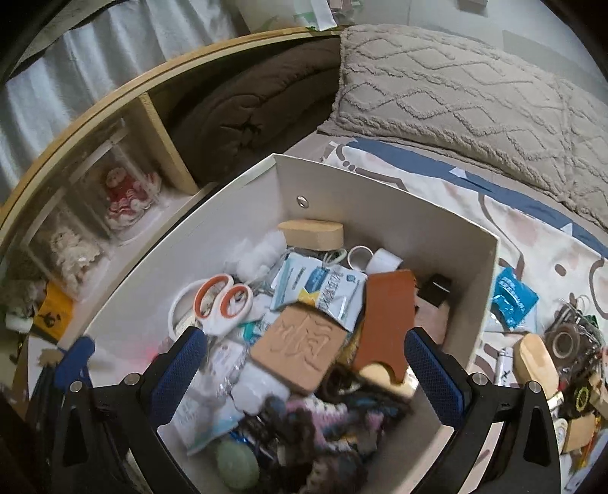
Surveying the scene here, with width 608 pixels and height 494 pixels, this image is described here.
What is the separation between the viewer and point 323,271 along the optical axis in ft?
0.771

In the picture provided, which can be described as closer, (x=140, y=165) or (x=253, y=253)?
(x=253, y=253)

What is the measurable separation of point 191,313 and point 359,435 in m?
0.219

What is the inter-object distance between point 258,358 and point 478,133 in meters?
0.577

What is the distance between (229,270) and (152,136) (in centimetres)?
33.9

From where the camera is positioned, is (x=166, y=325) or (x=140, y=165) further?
(x=140, y=165)

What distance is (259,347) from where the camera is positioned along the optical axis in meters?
0.183

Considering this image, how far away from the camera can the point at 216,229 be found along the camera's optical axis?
245 millimetres

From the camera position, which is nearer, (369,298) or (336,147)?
(369,298)

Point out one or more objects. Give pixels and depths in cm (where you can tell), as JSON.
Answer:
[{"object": "brown leather case", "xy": [388, 315], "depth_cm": 19.1}, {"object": "blue-and-white packet", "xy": [323, 289], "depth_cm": 21.4}, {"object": "scissors", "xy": [220, 304], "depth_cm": 20.9}, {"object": "patterned sheet", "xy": [532, 232]}, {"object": "blue pouch", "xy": [513, 298]}, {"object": "wooden block", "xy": [312, 234], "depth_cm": 26.4}]

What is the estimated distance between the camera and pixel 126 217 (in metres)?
0.390

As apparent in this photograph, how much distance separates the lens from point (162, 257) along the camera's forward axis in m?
0.202

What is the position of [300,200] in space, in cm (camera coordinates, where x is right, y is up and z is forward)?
(-0.6, 8.2, 30.3)

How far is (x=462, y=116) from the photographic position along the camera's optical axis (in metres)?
0.358

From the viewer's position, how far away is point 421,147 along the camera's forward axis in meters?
0.446

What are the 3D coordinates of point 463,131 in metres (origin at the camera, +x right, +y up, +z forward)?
(0.347, 0.286, 0.370)

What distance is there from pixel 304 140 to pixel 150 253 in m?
0.478

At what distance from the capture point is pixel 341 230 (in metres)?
0.265
